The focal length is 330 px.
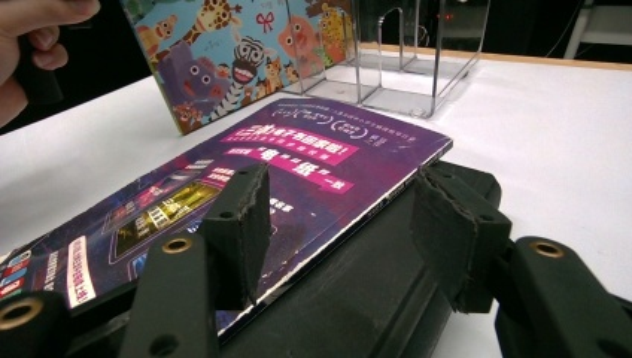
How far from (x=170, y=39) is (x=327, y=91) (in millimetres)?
173

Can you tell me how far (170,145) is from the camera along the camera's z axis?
0.341m

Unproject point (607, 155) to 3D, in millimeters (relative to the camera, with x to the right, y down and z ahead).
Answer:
(214, -17, 236)

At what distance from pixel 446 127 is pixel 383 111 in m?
0.067

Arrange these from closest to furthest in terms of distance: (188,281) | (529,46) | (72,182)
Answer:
(188,281) < (72,182) < (529,46)

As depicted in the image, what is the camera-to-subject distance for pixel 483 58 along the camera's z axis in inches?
16.45

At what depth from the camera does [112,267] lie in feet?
0.537

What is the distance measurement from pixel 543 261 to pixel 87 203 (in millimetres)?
327

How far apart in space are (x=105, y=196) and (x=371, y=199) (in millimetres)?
246

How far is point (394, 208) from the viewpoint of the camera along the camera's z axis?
0.172 metres

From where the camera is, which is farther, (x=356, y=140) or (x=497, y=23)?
(x=497, y=23)

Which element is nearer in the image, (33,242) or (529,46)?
(33,242)

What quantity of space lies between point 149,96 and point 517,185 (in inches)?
18.59

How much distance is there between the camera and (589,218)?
195mm

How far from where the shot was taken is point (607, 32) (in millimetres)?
1363

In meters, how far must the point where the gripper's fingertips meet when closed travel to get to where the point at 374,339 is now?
0.056

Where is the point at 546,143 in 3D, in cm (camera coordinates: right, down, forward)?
(18.3, -2.8, 25.5)

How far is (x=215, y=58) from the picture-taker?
0.348 metres

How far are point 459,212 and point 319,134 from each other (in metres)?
0.159

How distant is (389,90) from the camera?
36.4cm

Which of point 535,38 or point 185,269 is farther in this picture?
point 535,38

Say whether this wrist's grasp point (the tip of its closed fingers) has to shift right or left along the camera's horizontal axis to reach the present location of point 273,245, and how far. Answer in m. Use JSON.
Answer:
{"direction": "left", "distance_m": 0.029}

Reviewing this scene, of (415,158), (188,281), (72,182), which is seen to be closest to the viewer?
(188,281)

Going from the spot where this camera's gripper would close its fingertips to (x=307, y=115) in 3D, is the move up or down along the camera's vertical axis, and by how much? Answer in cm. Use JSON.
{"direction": "up", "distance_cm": 5.6}

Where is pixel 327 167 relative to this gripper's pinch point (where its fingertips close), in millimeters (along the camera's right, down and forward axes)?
(-2, -13, 84)

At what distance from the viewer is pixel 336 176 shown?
0.617ft

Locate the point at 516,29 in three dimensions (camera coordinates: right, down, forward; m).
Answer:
(0.882, -0.656, 1.409)
